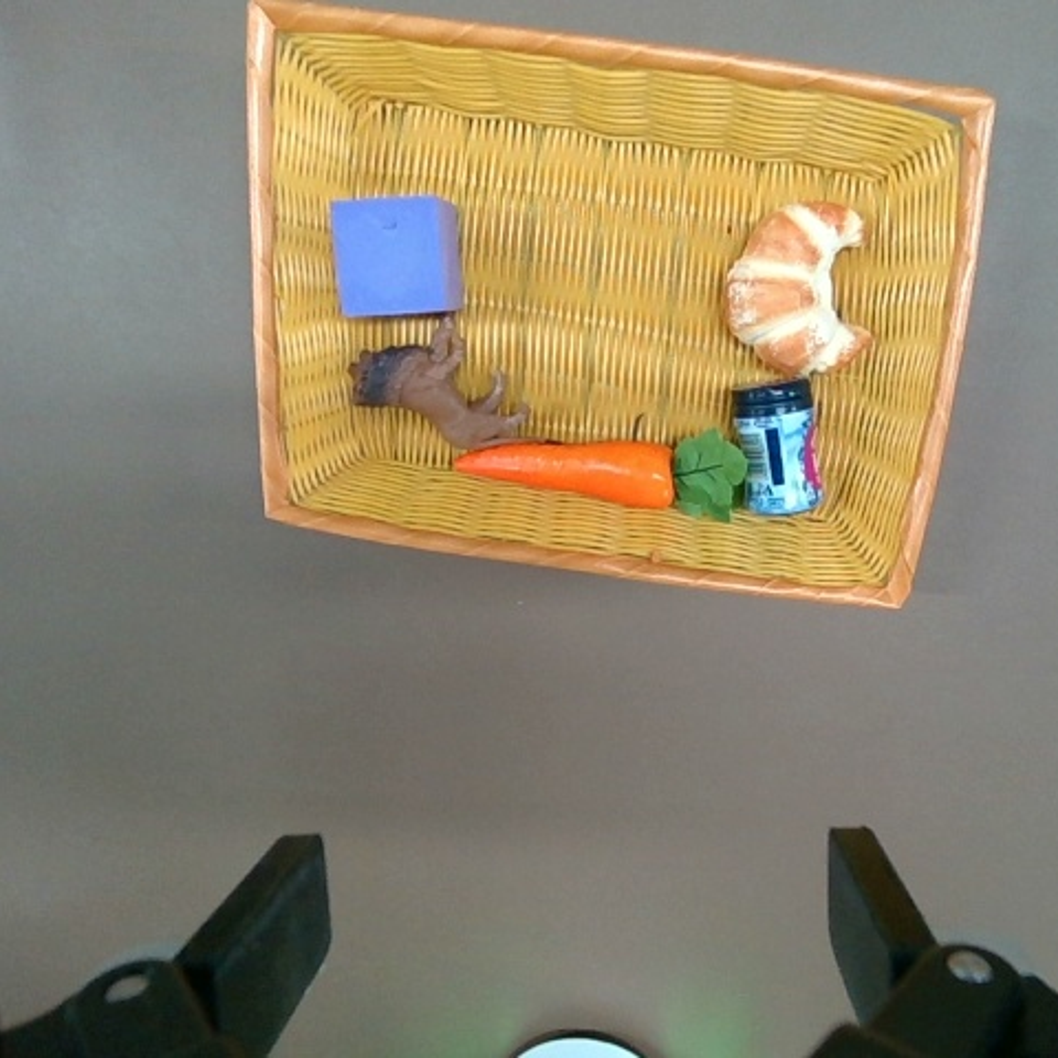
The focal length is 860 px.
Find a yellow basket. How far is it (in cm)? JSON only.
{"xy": [611, 170], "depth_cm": 51.2}
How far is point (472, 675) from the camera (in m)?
0.594
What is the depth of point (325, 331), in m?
0.520
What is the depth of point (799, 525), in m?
0.544
